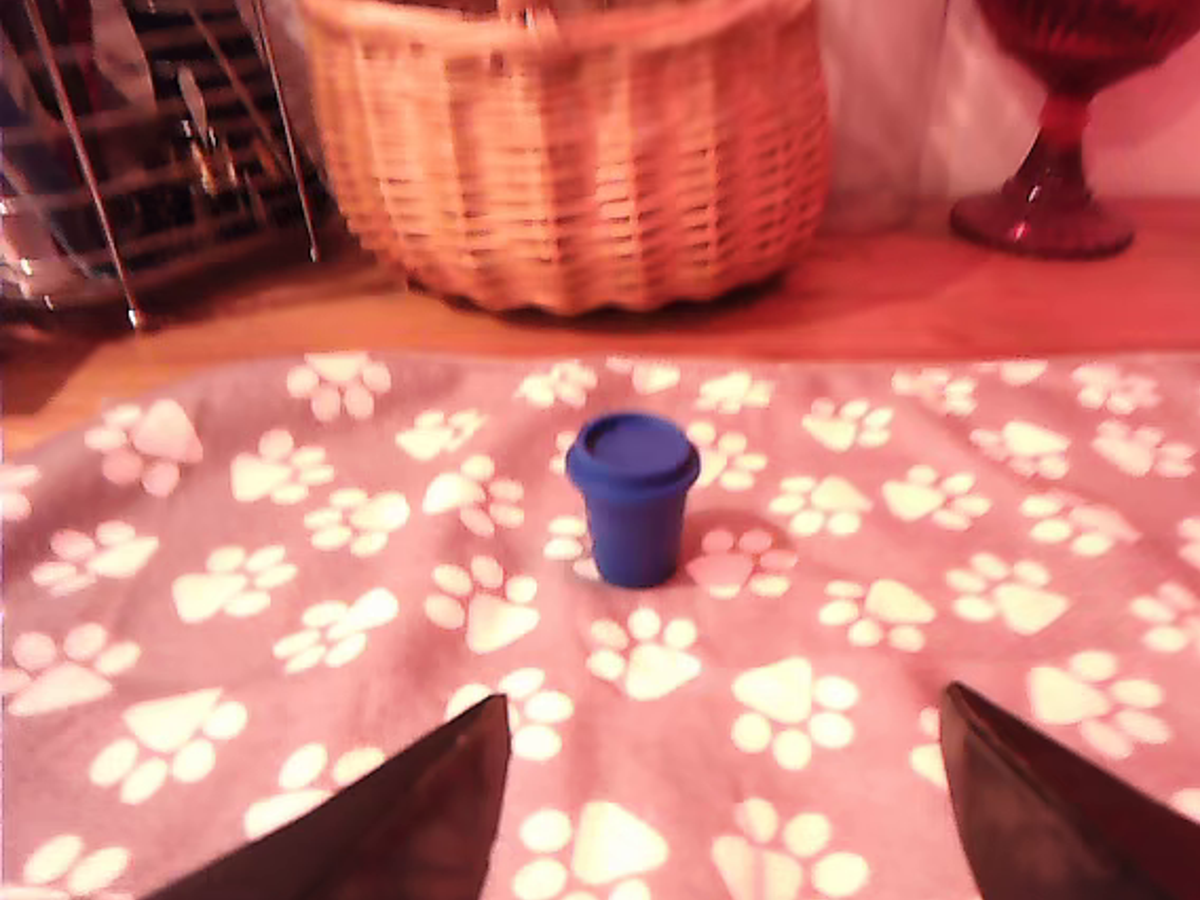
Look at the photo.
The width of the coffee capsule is 3.0 centimetres.
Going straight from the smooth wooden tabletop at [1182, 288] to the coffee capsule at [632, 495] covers 33.1 centimetres.
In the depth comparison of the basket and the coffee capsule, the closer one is the coffee capsule.
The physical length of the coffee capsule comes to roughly 4.9 centimetres.
